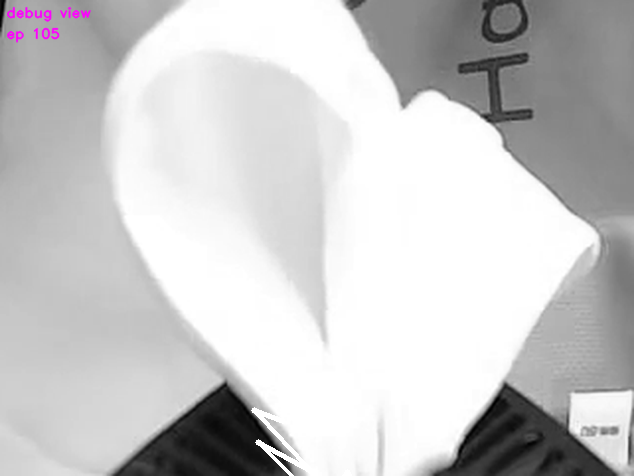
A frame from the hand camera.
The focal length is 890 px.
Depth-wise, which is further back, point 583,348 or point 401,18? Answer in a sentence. Between point 401,18 and point 583,348, the one that lies farther from the camera is point 401,18.
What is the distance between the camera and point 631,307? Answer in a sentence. From where the picture was taken, point 631,307 is about 19.8 cm away.
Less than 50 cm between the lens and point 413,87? yes
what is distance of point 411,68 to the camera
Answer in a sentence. In camera coordinates, point 411,68 has a depth of 23.7 cm.
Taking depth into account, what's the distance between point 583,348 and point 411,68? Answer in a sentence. Point 583,348 and point 411,68 are 8.7 cm apart.
